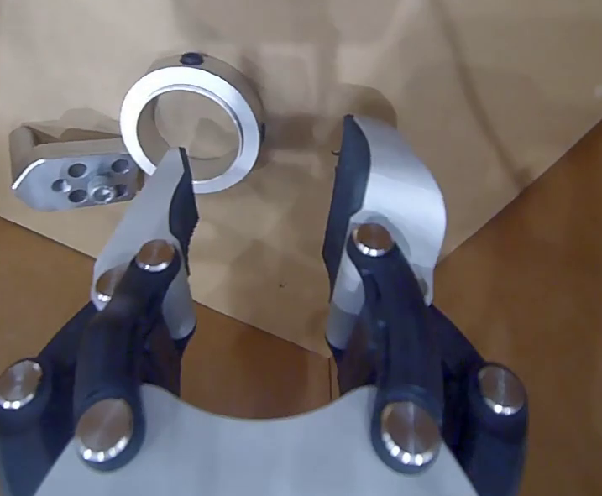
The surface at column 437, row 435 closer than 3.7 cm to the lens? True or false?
false
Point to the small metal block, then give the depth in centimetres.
column 74, row 176, 14.0 cm
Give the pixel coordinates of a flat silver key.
I'd need a view that shows the flat silver key, and this one doesn't.
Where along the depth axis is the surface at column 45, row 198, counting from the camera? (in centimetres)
The surface at column 45, row 198 sits about 14.1 cm away.
